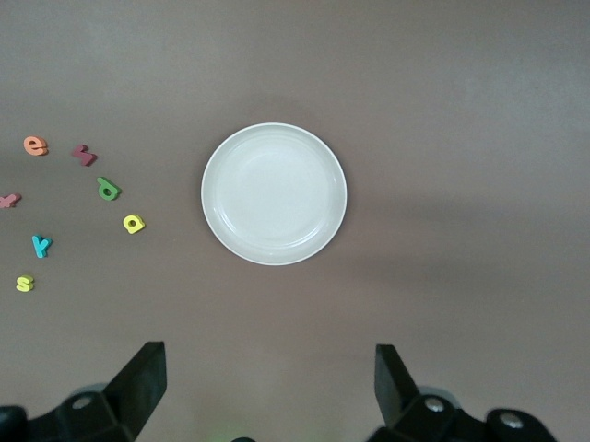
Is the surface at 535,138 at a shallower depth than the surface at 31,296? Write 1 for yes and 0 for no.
1
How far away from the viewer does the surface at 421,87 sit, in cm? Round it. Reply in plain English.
It's roughly 47 cm from the lens.
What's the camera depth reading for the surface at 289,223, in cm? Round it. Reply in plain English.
That's 52 cm.
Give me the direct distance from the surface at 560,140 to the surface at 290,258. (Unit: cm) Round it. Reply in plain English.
The distance is about 41 cm.
